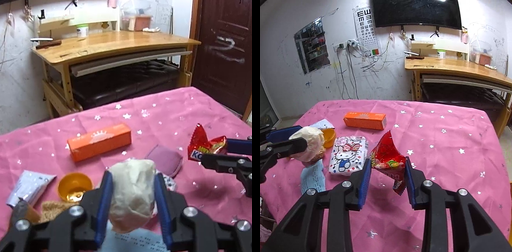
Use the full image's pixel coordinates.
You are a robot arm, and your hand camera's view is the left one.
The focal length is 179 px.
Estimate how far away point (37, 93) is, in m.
1.310
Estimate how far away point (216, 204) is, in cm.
19.1
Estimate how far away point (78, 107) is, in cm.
92.3
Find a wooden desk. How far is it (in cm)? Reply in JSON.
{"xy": [113, 43], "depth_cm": 92.2}
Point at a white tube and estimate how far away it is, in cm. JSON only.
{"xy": [30, 191], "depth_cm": 17.4}
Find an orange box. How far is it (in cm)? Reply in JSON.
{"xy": [100, 142], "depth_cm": 24.4}
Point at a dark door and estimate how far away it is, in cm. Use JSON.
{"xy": [232, 26], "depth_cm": 133.7}
